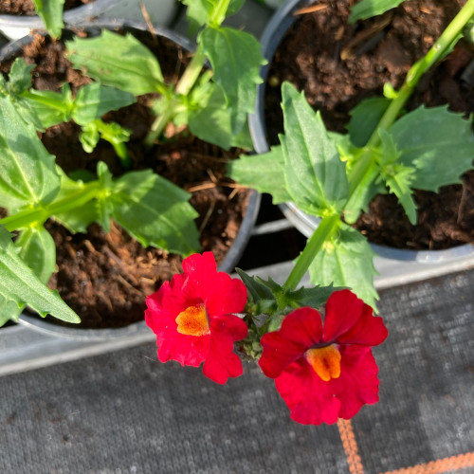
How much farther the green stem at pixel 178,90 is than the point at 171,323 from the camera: 6.6 cm.
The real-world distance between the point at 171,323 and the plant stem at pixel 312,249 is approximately 4.0 cm.
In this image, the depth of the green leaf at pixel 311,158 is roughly 19.0 cm.
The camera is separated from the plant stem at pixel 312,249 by 18.2 cm.
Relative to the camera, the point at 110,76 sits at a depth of 21.6 cm.
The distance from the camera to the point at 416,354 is 27.7 cm.
